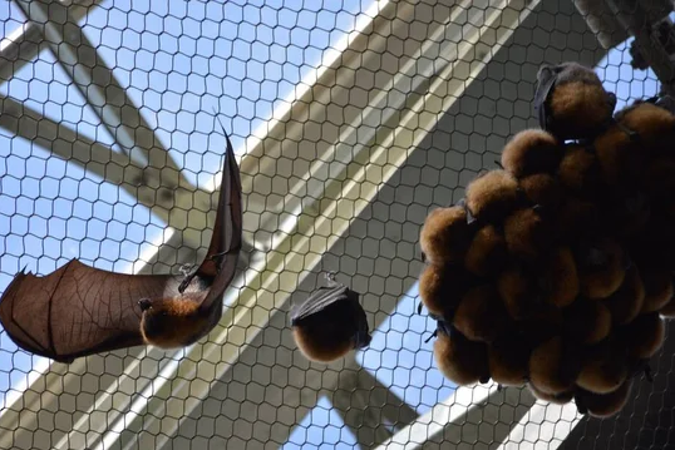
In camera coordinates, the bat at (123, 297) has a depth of 2.36 metres.
